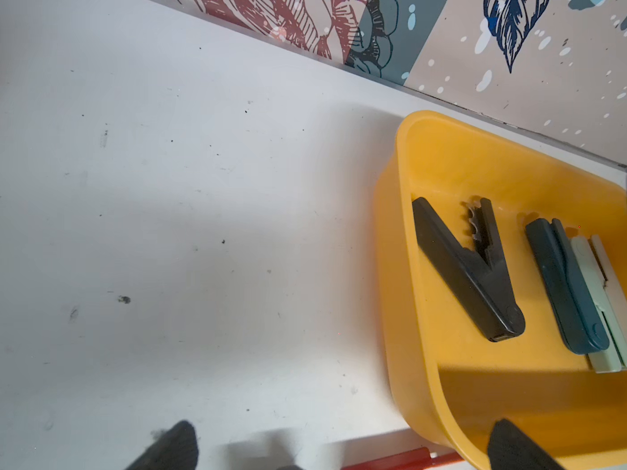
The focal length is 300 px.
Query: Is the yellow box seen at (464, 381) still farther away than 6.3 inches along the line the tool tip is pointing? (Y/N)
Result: N
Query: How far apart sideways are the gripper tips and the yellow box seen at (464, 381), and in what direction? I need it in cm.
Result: About 10.3 centimetres to the right, I think.
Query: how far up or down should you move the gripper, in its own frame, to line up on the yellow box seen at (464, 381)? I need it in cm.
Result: Shift 10.9 centimetres down.
